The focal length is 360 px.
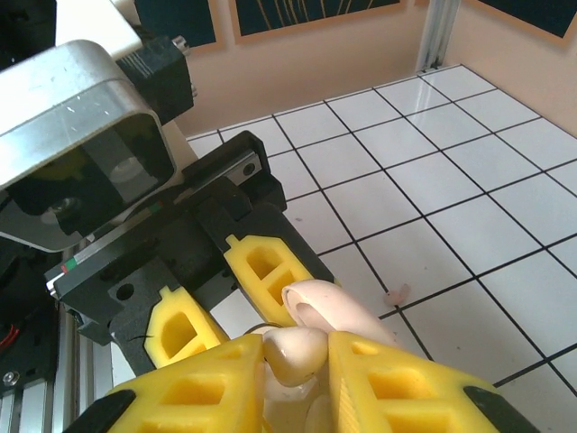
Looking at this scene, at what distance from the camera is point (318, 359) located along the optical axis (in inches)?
3.46

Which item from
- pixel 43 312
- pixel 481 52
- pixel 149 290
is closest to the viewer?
pixel 149 290

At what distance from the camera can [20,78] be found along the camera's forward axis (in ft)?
0.230

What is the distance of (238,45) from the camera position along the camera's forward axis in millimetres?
603

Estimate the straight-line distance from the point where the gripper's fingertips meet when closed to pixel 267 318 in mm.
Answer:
25

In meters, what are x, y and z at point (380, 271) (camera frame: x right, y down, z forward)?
(0.107, 0.059, 0.413)

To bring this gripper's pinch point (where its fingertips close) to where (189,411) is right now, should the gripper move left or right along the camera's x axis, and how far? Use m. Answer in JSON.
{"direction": "left", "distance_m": 0.018}

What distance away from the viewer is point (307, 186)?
1.674 feet

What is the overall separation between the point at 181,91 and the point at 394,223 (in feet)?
1.309

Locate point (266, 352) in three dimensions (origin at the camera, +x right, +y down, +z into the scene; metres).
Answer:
(-0.006, 0.033, 0.090)

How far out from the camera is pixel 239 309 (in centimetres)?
39.2

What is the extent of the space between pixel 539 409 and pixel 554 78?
0.491 m

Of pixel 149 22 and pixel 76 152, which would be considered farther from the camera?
pixel 149 22

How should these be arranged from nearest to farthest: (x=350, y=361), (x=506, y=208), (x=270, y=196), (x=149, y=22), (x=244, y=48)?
(x=350, y=361) → (x=270, y=196) → (x=506, y=208) → (x=149, y=22) → (x=244, y=48)

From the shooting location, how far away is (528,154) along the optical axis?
0.524 m

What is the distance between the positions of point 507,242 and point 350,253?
19.0 centimetres

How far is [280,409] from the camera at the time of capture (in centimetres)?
9.6

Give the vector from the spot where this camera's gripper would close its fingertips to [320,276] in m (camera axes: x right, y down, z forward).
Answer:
(0.009, -0.016, 0.024)

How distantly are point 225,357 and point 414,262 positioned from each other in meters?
0.377

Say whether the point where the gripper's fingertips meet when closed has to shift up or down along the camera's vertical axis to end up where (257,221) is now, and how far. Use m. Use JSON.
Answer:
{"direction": "up", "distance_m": 0.034}

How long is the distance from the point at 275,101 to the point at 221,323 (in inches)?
18.42

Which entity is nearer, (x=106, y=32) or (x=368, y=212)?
(x=106, y=32)

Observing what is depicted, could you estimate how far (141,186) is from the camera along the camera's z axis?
0.101 metres

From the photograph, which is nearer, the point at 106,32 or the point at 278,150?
the point at 106,32

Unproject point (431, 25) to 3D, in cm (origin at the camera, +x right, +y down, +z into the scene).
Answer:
(28.5, -38.7, 70.2)

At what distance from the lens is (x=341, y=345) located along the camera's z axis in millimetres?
80

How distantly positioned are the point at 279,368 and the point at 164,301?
0.152 feet
